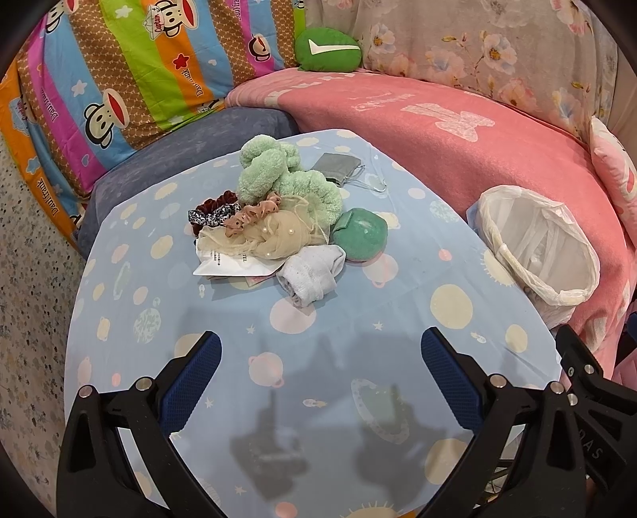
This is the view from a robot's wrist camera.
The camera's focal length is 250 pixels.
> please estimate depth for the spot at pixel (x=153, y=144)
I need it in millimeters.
745 mm
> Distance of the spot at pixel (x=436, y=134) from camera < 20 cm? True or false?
False
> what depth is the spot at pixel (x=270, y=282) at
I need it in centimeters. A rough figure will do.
28 cm
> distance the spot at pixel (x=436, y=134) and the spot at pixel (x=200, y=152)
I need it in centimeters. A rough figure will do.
63 cm
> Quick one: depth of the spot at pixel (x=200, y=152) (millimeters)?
613 mm
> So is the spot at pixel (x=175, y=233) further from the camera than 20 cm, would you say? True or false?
True
